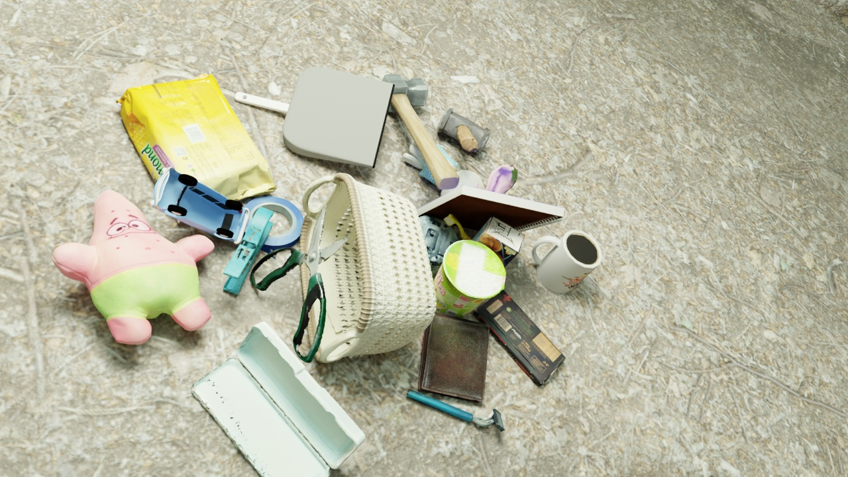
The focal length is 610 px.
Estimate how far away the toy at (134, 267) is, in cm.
77.4
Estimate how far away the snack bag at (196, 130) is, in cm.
91.9
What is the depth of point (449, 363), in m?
0.876
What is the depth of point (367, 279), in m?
0.764
